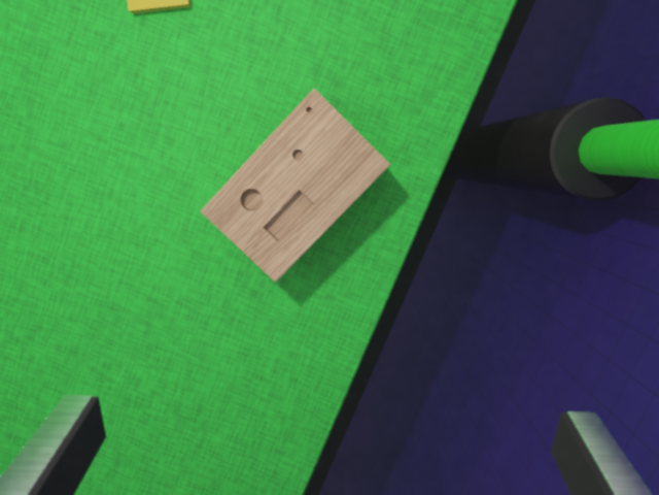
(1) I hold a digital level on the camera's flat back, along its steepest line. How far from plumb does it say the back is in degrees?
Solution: Approximately 80 deg.
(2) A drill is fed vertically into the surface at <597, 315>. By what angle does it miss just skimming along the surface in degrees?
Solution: Approximately 0 deg.
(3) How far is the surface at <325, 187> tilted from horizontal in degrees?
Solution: Approximately 0 deg.
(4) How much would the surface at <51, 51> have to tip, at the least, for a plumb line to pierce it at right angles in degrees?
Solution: Approximately 0 deg.
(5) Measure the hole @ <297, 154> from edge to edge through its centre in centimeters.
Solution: Approximately 1 cm.
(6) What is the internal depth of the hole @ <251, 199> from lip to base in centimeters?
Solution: Approximately 1 cm.
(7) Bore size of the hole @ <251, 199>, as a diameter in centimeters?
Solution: Approximately 2 cm.
